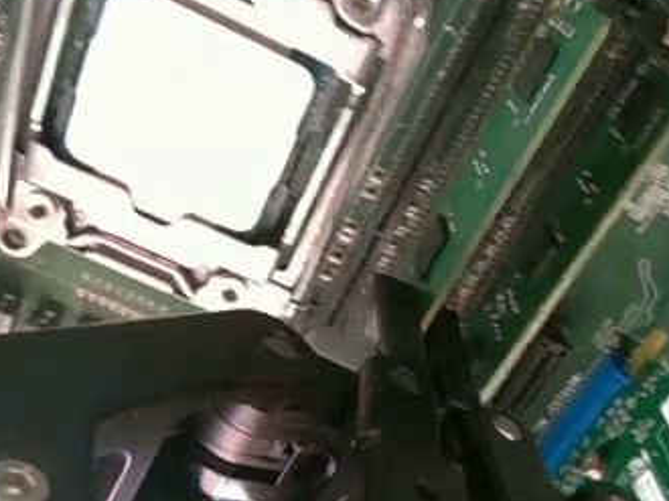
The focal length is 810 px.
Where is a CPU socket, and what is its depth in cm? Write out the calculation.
Pixel: (234, 55)
Endpoints: (48, 43), (383, 133)
Size in pixels = sqrt((383 - 48)^2 + (133 - 43)^2) = 347 px
Real size ≈ 7.0 cm
Depth = focal length * real size / size in pixels = 810 * 7.0 / 347 = 16.3 cm
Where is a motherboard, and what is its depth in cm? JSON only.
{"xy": [621, 151], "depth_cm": 14.9}
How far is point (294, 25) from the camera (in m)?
0.155
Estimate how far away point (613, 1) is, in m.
0.153
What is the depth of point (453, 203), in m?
0.171
